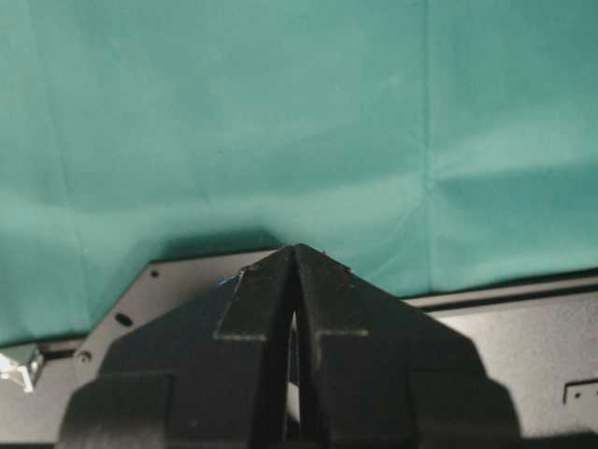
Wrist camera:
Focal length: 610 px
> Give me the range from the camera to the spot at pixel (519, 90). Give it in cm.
40.3 centimeters
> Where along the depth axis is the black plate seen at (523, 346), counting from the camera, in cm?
48.1 centimeters
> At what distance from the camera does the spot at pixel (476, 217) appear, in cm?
43.3 centimeters
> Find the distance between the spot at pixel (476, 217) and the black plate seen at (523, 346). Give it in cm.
12.3 centimeters
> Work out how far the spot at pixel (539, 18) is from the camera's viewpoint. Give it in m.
0.387 meters
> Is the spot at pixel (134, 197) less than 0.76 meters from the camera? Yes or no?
yes
